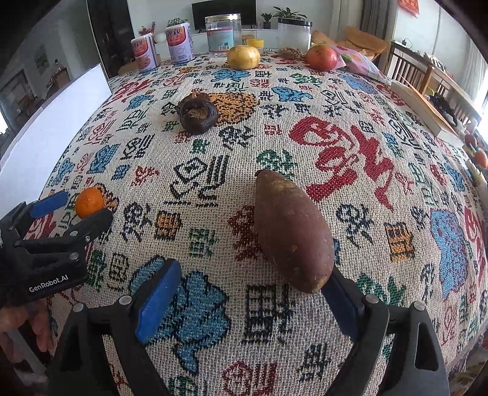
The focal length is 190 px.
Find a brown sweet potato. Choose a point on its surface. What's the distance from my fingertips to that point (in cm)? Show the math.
Where the fingertips would meet: at (248, 261), depth ≈ 12.9 cm
Brown sweet potato: at (291, 228), depth ≈ 8.9 cm
Ahead = object depth − fingertip depth = 8.9 − 12.9 = -4.0 cm
Right of the fingertips ≈ 2.1 cm
Down from the fingertips ≈ -2.7 cm
Distance = √(ahead² + right² + down²) = √((-4.0)² + 2.1² + (-2.7)²) = 5.3 cm
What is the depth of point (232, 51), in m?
0.26
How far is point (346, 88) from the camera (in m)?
0.25
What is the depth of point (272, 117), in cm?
19.4
